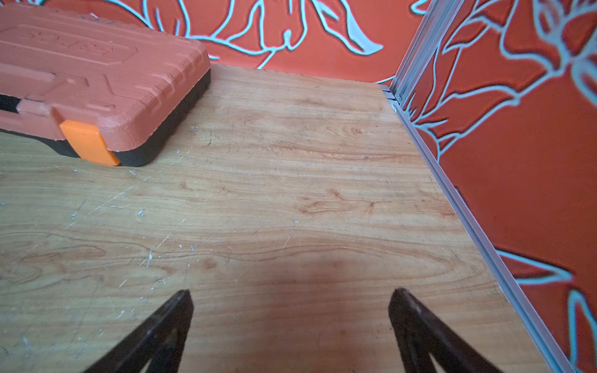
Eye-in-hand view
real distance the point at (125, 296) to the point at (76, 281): 4 cm
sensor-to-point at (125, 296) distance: 15 cm
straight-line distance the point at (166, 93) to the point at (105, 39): 12 cm
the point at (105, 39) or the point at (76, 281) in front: the point at (76, 281)
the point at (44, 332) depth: 13 cm
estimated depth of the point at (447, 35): 37 cm
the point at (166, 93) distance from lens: 22 cm
